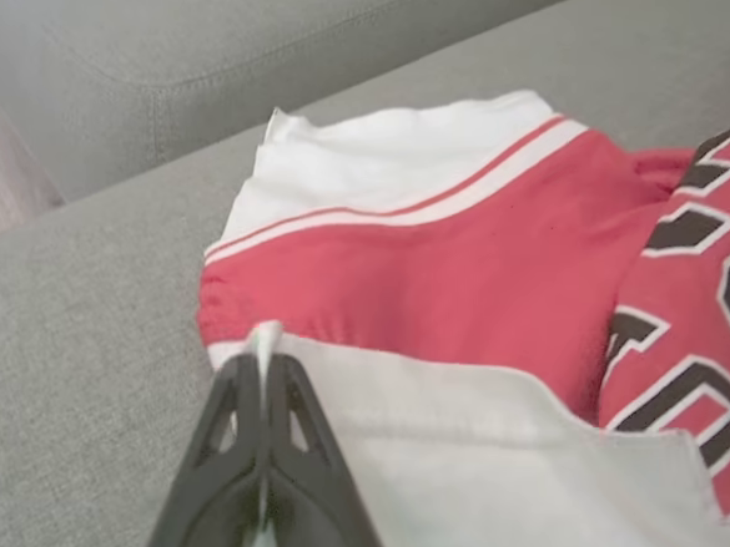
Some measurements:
Which object lies further away from the lens, the surface at (418, 115) or the surface at (165, 112)? Reply in plain English.
Answer:
The surface at (165, 112) lies farther out.
Which object lies further away from the lens, the surface at (199, 292) or the surface at (403, 97)? Reply in plain English.
Answer:
The surface at (403, 97) lies farther out.
Which object lies further away from the lens, the surface at (393, 242) or the surface at (705, 25)? Reply in plain English.
Answer:
The surface at (705, 25) lies farther out.
What's the camera's distance to the surface at (225, 224) (centimetres)? Reply in plain English.
Answer:
About 25.6cm from the camera.
Distance, the surface at (403, 97) to the surface at (165, 112) (centimetres)? Reply in plain English.
Answer:
It comes to 20.6cm.
Distance between the surface at (418, 115) and the surface at (199, 292) please
[centimetres] Reply in plain English.
Answer:
14.2cm
Find the distance between the surface at (225, 224) and the surface at (705, 25). [centimetres] Reply in plain English.
Answer:
Just about 29.2cm.
